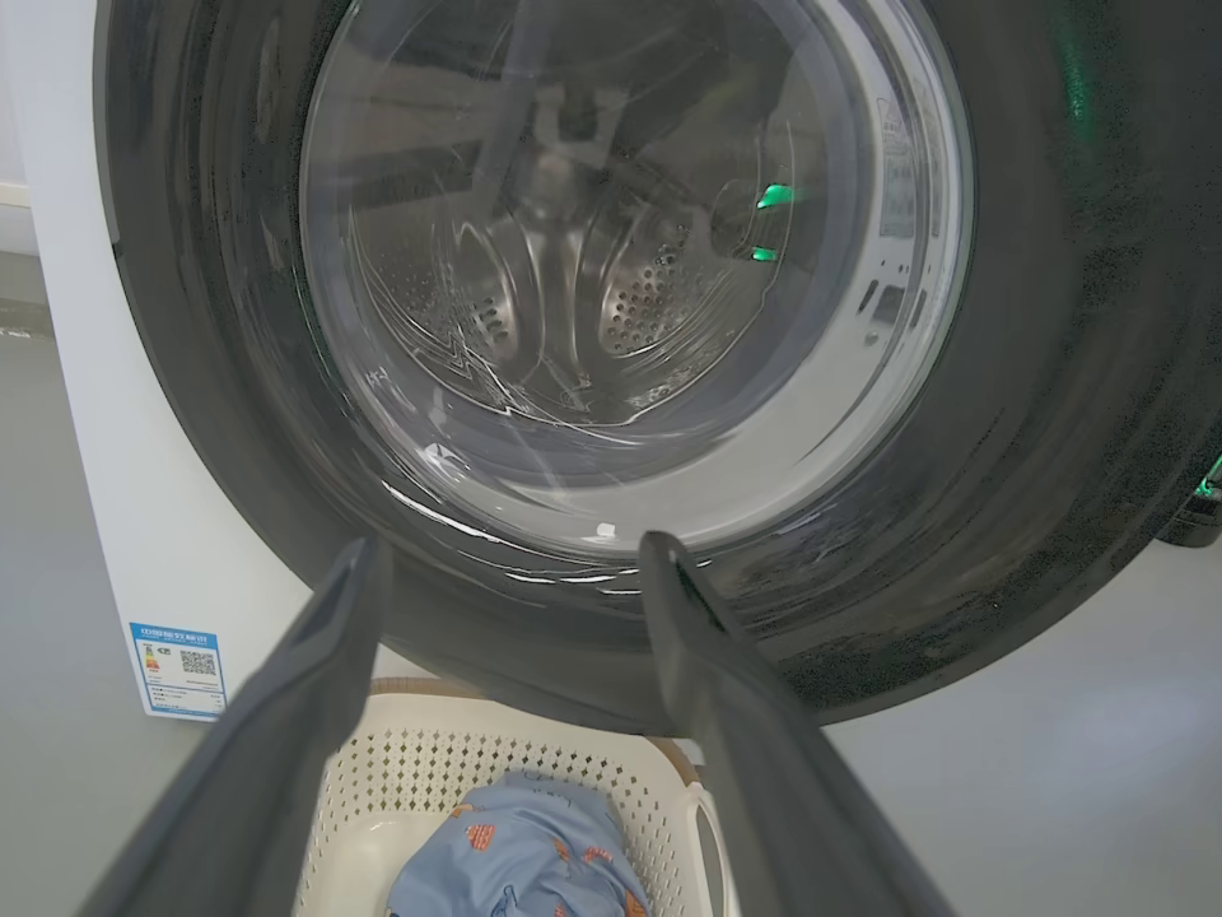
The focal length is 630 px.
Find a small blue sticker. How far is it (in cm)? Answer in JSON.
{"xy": [180, 657], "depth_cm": 49.6}
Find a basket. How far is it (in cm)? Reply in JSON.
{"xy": [434, 743], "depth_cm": 49.5}
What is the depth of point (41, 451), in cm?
84.2
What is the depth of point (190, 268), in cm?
31.6
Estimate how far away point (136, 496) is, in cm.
41.4
